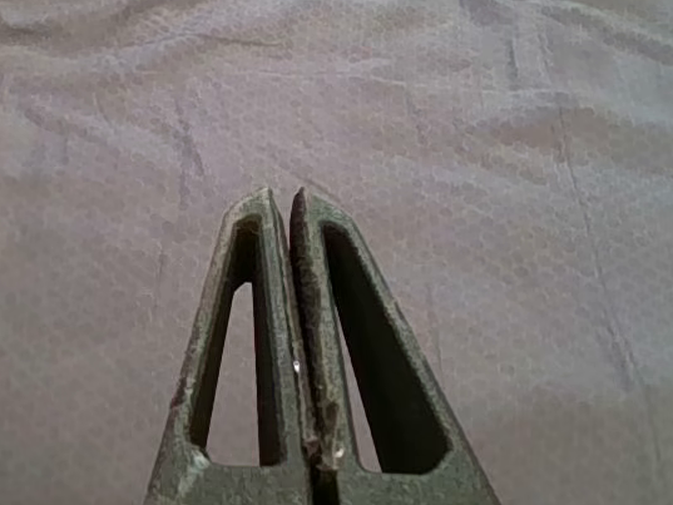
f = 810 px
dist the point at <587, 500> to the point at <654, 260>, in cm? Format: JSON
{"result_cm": 12.7}
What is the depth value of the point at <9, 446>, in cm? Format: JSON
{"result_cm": 32.1}
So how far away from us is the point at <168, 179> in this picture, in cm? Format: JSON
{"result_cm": 39.6}
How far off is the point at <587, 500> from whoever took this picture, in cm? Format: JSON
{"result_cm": 33.7}
